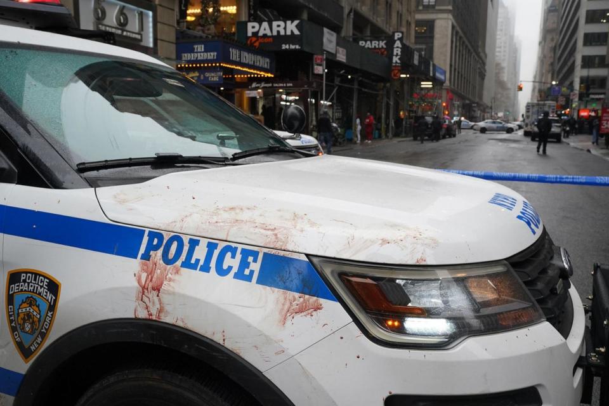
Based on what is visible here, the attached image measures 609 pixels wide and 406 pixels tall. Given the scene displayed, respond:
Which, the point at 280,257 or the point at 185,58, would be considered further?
the point at 185,58

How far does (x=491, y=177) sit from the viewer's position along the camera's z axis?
716cm

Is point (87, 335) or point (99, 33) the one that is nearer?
point (87, 335)

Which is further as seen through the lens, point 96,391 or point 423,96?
point 423,96

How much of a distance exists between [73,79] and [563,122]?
51797 millimetres

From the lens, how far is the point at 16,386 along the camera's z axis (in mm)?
1756

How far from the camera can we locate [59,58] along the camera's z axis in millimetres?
2303

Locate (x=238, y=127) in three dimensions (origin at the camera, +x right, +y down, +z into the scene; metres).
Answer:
(-0.37, -0.42, 2.97)

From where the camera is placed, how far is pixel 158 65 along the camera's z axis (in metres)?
3.00

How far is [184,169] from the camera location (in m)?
2.08

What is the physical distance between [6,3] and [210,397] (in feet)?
8.24

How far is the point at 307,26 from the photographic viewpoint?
976 inches

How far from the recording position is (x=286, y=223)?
1566mm

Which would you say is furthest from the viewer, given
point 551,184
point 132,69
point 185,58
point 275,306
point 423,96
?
point 423,96

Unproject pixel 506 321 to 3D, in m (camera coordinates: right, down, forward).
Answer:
(0.58, 0.34, 1.53)

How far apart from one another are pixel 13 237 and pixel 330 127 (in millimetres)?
21345

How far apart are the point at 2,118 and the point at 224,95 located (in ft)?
78.4

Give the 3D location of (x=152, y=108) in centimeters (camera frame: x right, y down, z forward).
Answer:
(-70, -44, 246)

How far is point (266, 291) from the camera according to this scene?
4.81ft

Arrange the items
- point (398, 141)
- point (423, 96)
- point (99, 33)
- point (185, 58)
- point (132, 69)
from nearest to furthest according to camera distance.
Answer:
point (132, 69), point (99, 33), point (185, 58), point (398, 141), point (423, 96)

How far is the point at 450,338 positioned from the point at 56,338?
3.91ft

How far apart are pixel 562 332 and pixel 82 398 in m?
1.61

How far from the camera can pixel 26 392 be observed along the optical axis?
1.72 m
